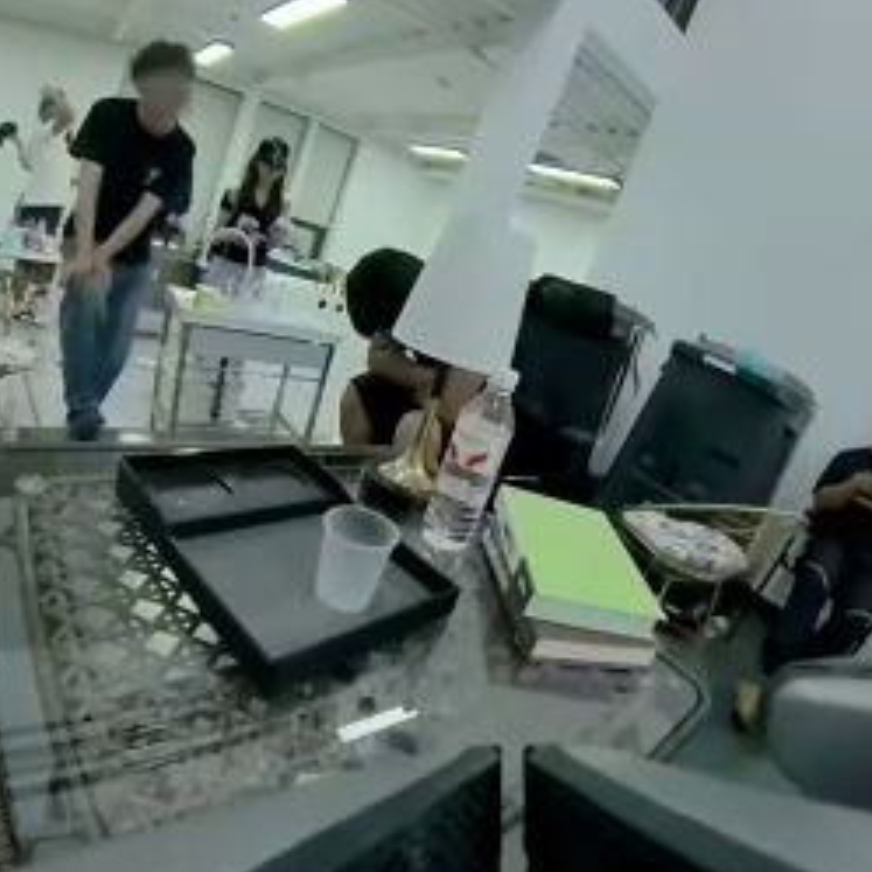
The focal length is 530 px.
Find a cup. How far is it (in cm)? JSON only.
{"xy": [351, 576], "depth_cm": 44.5}
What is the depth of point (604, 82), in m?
2.75
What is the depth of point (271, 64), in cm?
421.9
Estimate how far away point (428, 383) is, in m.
1.39
